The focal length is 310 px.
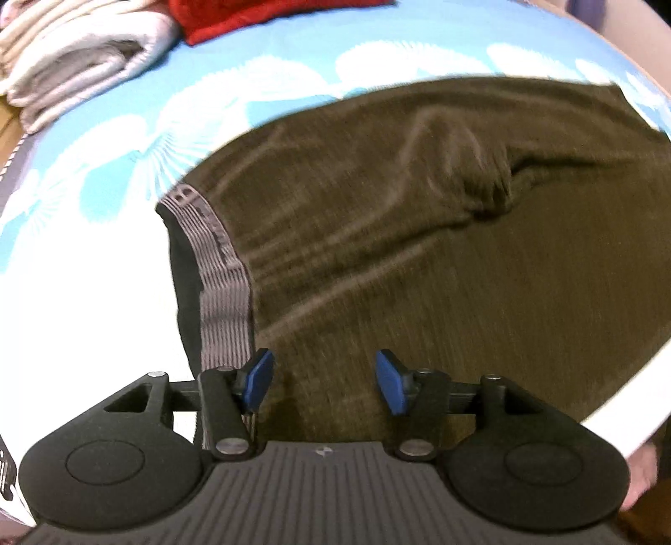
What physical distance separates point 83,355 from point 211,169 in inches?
9.47

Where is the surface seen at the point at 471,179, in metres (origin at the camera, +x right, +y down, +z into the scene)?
(0.129, -0.092, 0.250)

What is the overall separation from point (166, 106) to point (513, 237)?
1.769 feet

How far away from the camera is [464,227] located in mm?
246

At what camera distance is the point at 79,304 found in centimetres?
27.1

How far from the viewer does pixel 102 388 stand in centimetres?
23.0

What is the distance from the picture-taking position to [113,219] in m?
0.316

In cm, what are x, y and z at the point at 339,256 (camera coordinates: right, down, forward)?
(0.8, -1.9, 23.7)

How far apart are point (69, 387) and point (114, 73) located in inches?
27.66

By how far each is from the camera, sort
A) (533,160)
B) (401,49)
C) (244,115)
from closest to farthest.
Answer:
(533,160)
(244,115)
(401,49)

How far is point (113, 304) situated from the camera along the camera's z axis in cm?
26.6

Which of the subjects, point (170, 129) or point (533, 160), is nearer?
point (533, 160)

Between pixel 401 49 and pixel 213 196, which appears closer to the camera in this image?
pixel 213 196

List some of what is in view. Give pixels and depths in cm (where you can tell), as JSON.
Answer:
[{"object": "bed sheet", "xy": [105, 138], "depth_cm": 40.9}, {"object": "olive-brown pants", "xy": [419, 234], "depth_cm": 24.4}, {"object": "grey ribbed waistband", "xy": [224, 285]}]

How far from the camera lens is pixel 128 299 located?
0.267 metres

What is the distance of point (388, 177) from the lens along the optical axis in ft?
0.923

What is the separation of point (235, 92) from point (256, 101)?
57mm

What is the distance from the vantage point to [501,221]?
0.244 meters
